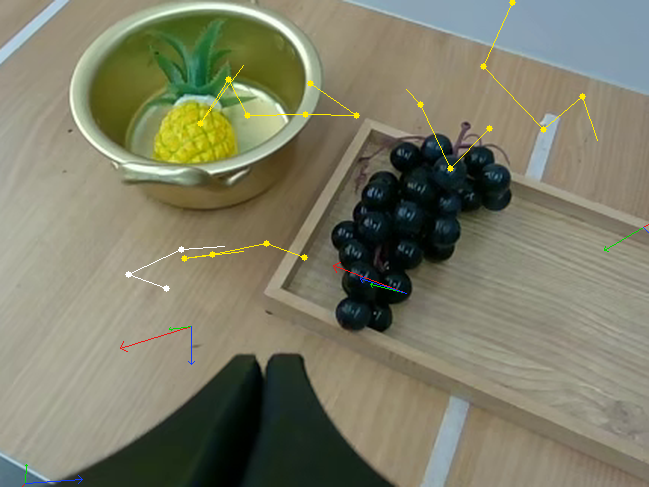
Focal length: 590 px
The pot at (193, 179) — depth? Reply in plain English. About 0.330 m from the camera.
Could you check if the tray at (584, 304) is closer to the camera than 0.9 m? yes
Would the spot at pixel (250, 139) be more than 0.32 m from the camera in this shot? yes
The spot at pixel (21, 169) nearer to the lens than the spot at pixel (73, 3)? yes
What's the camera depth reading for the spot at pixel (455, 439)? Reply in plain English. The camera is 0.341 m from the spot at pixel (455, 439).
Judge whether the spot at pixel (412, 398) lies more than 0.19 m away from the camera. yes
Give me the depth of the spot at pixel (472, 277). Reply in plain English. I'd estimate 0.386 m.
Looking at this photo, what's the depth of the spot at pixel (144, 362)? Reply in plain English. I'd say 0.365 m.
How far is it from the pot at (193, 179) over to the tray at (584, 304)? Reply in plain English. About 0.257 m, straight-line.
